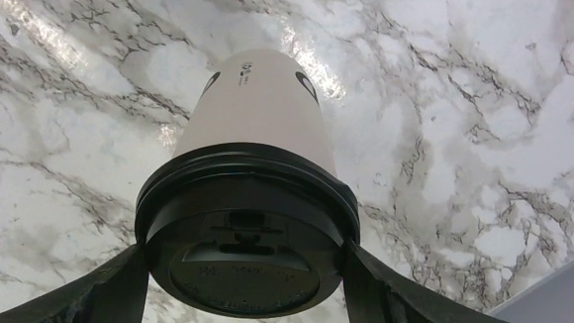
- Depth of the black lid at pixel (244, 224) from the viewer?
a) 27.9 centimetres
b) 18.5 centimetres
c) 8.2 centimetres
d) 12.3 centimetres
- d) 12.3 centimetres
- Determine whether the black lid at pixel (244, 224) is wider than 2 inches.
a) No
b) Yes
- b) Yes
